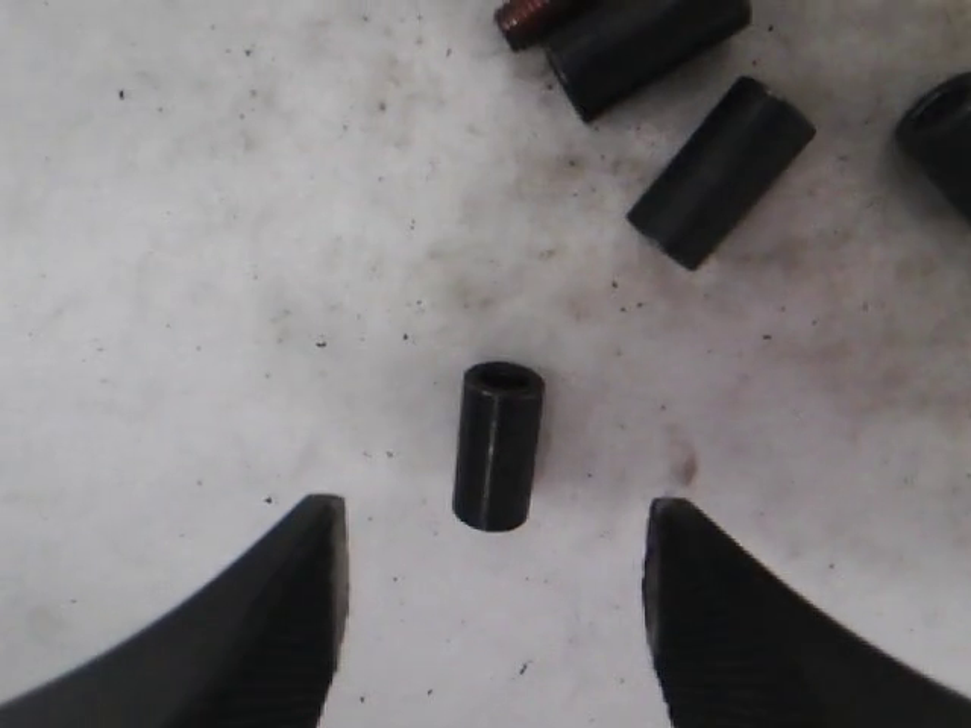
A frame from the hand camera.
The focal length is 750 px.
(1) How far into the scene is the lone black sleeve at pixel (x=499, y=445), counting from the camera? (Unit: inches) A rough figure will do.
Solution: 6 in
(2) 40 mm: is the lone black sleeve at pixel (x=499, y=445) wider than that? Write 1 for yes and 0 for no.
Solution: 0
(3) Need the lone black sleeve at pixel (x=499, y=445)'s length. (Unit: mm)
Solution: 38 mm
